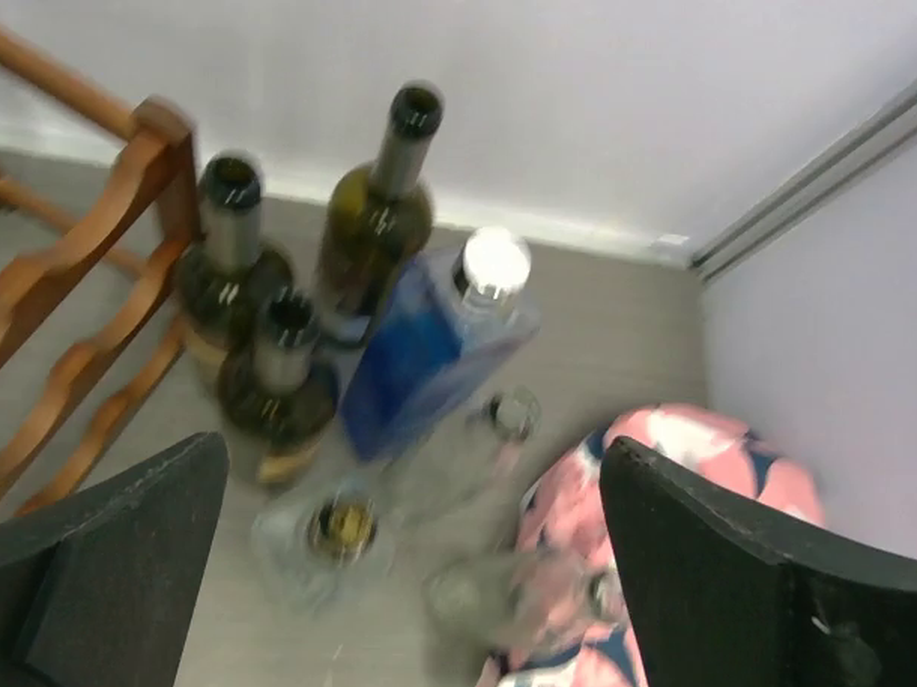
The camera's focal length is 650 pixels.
Q: Hey, is the wine bottle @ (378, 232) more than 18 inches away from the gripper's fingertips if you measure in a straight line? True or false?
A: False.
Q: can you tell me if the black cap @ (417, 101) is down or up from the wine bottle in the picture?
A: Up.
Q: Would 23 inches of travel straight ahead put the fingertips short of the black cap @ (417, 101)? True or false?
A: False.
